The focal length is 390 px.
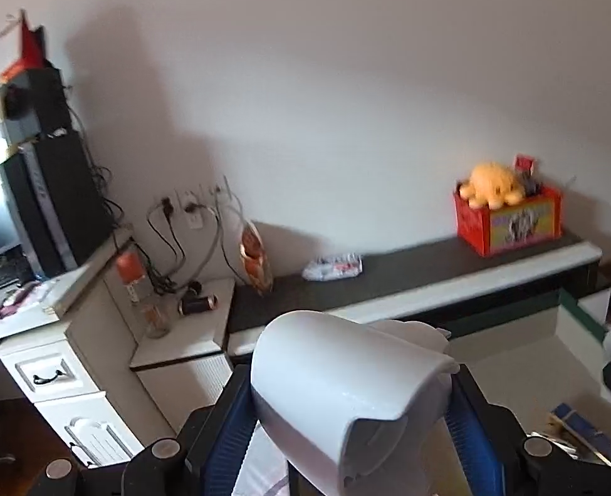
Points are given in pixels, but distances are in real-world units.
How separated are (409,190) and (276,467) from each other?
3.601 feet

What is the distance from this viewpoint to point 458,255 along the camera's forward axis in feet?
3.842

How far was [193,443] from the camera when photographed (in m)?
0.076

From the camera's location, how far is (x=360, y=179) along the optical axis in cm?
122.9

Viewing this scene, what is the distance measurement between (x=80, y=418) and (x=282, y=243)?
84.9 centimetres

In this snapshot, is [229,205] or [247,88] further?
[229,205]

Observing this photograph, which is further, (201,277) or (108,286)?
(201,277)

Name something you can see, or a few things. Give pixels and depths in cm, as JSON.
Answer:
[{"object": "white hollow plastic shell", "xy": [332, 362], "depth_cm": 8.2}]

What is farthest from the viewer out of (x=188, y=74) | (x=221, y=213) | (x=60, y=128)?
(x=221, y=213)

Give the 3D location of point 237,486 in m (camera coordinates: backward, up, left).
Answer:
(-0.274, -0.196, 0.062)

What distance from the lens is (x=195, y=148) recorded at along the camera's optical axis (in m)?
1.165

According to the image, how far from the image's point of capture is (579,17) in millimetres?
1012

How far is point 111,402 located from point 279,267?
71.1 cm

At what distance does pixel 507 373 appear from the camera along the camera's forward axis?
1.015 feet

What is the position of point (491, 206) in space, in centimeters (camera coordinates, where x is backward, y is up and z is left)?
(-105.6, 13.0, -55.2)

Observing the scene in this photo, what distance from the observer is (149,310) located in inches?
41.14

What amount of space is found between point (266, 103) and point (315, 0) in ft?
1.196

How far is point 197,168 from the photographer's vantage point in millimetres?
1187
